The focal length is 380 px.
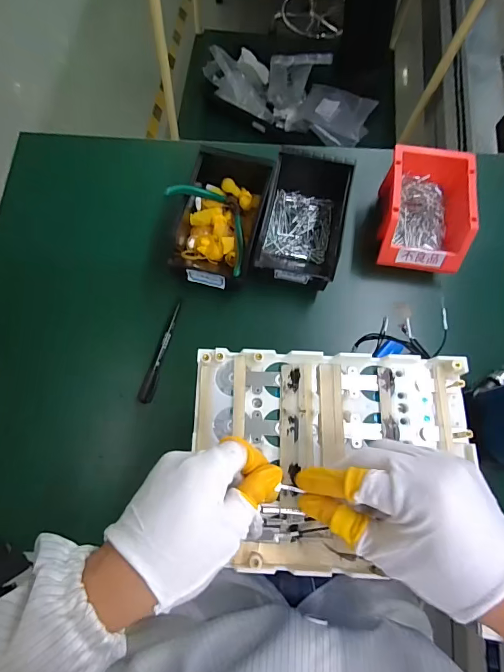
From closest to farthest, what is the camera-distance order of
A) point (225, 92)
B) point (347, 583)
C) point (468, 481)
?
point (468, 481)
point (347, 583)
point (225, 92)

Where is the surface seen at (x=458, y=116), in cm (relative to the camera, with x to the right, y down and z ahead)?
(67.6, -72.2, 132.5)

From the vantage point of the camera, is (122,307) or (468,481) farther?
(122,307)

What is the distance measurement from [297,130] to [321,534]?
1.511m

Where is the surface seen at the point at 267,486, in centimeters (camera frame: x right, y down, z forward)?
(1.0, 10.7, 26.7)

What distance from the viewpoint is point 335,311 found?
557 mm

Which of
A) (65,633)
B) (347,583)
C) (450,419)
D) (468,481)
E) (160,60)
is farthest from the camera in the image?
(160,60)

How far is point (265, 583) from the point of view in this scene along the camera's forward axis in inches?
15.11

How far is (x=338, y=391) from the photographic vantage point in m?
0.340

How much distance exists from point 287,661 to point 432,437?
21.3 cm

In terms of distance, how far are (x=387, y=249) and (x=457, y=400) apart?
253mm

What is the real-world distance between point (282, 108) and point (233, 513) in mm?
1631

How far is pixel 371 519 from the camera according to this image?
25.5cm

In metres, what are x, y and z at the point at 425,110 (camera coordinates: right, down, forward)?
(0.573, -0.748, 1.331)

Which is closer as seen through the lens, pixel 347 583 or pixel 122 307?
pixel 347 583

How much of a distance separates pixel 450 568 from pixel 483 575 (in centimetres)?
1.8

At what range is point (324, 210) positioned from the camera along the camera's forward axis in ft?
1.912

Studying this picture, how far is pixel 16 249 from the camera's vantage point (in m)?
0.525

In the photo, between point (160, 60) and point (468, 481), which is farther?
point (160, 60)

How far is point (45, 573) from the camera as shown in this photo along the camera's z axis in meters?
0.210

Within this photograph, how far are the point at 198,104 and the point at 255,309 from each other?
1.522m

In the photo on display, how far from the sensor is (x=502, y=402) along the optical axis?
435 mm

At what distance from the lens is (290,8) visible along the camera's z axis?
1.933 meters
